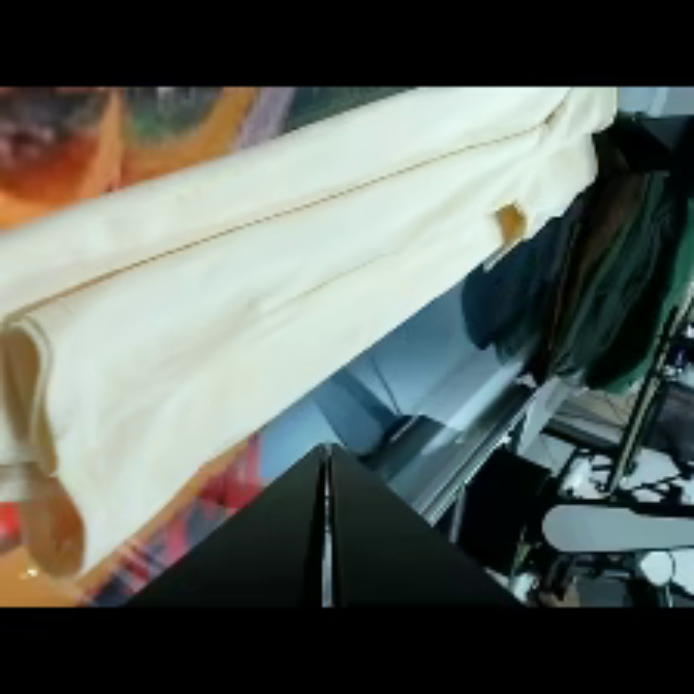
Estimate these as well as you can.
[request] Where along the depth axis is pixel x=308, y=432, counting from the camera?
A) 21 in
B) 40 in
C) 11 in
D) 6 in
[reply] A) 21 in
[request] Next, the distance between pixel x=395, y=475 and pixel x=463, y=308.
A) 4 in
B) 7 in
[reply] B) 7 in
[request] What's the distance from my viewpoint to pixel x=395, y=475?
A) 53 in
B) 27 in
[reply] B) 27 in
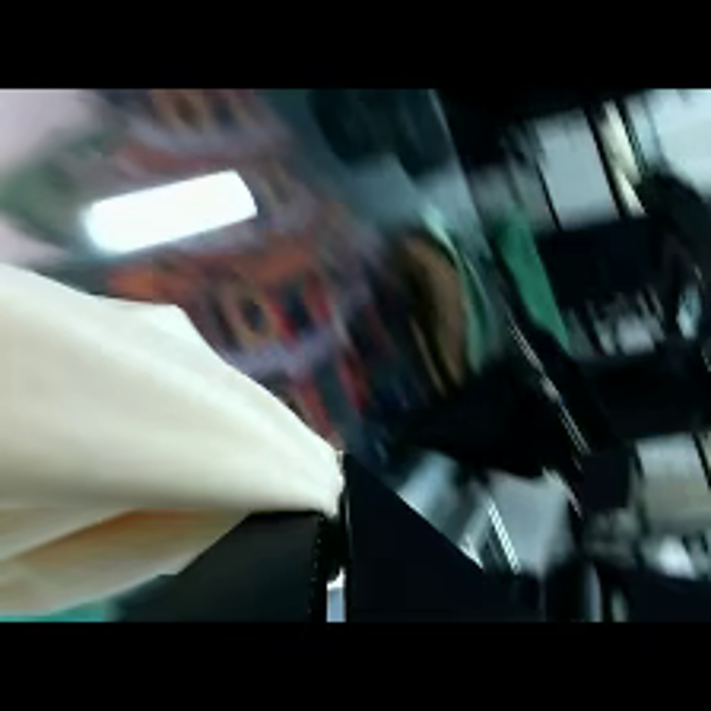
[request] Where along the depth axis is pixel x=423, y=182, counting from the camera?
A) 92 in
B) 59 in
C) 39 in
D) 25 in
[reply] C) 39 in
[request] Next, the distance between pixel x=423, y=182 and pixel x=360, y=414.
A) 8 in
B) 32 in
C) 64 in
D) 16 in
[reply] D) 16 in
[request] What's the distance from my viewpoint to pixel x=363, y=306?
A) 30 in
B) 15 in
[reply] A) 30 in
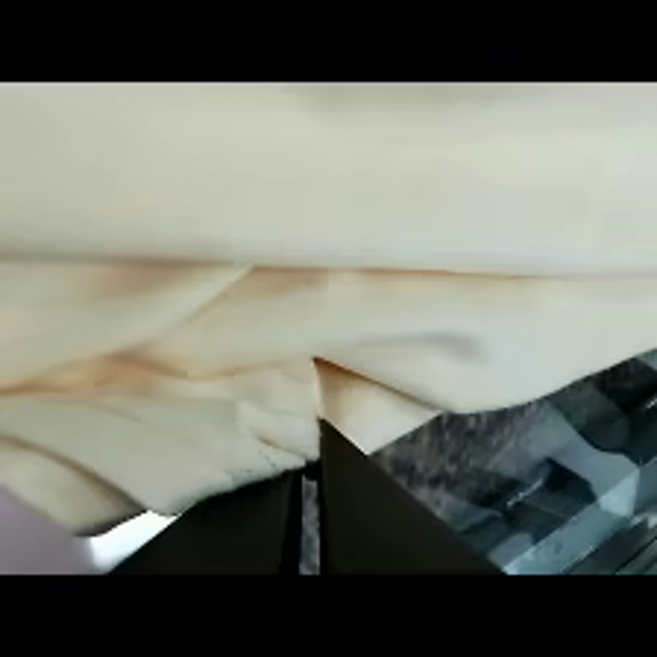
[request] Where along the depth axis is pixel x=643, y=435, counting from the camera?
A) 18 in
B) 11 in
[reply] A) 18 in
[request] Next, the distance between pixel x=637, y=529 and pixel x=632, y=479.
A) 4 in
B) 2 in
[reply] B) 2 in
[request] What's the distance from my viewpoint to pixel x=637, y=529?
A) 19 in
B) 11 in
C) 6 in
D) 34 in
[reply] A) 19 in
